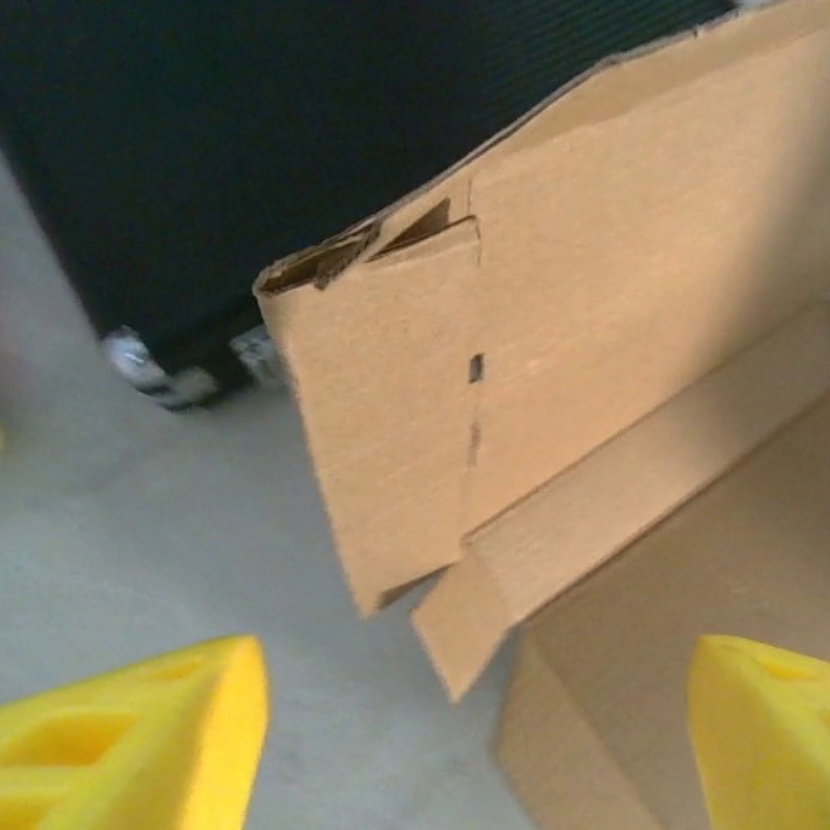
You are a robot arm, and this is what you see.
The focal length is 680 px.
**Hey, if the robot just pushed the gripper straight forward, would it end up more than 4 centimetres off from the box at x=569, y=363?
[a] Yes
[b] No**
b

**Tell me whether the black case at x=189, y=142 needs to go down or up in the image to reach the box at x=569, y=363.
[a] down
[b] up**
a

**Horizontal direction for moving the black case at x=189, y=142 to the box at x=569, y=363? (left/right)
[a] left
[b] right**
b

